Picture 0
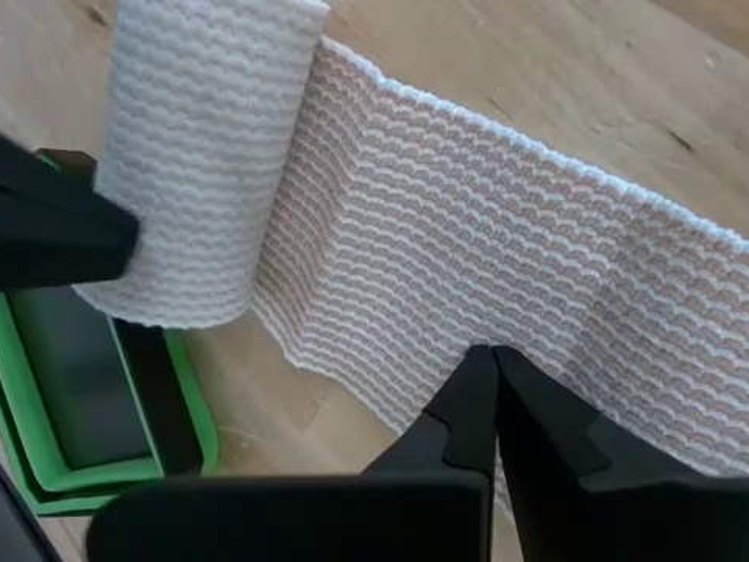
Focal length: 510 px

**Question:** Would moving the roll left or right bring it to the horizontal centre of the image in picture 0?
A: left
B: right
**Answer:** B: right

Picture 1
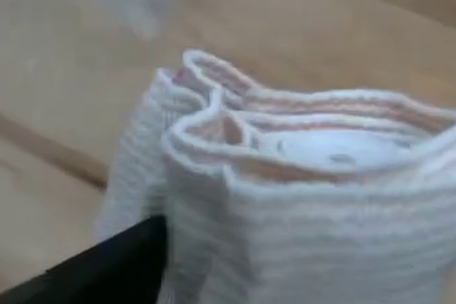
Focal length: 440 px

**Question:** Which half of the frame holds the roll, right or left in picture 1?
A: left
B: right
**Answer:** B: right

